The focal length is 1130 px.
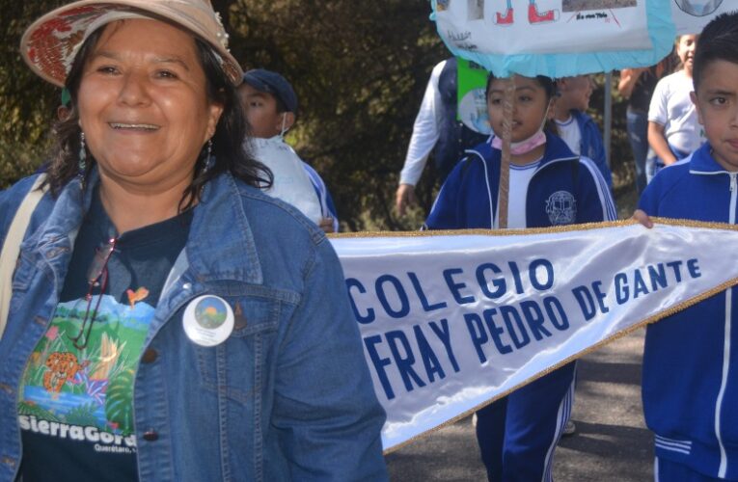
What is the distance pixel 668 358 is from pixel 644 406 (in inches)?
7.3

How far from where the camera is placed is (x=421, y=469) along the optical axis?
5613mm

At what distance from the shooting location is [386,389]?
13.9 feet

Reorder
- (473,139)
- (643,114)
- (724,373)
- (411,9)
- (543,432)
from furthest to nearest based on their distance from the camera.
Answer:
(411,9)
(643,114)
(473,139)
(543,432)
(724,373)

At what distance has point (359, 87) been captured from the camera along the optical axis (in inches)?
504

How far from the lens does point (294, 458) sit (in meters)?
2.12

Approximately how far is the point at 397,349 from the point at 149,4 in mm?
2375

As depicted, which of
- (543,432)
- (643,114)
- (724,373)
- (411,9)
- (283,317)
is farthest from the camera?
(411,9)

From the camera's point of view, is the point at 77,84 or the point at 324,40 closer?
the point at 77,84

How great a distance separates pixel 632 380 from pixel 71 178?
5.40 meters

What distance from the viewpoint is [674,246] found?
400 centimetres

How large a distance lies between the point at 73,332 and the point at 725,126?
7.23 feet

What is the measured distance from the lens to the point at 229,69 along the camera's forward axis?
2.32 meters

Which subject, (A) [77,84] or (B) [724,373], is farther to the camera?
(B) [724,373]

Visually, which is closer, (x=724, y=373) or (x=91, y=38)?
(x=91, y=38)

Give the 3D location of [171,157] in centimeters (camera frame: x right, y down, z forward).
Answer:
(-39, -16, 221)

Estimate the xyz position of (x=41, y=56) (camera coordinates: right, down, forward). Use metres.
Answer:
(-0.68, -0.39, 2.35)

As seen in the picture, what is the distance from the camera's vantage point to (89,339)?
83.0 inches

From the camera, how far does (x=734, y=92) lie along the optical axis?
3.46 meters

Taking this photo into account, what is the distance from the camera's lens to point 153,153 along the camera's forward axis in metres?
2.19

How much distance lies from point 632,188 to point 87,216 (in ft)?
38.9

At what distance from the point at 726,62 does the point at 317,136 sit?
9.48 metres

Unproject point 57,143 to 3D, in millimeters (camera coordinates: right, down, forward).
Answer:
(-672, -211, 2428)
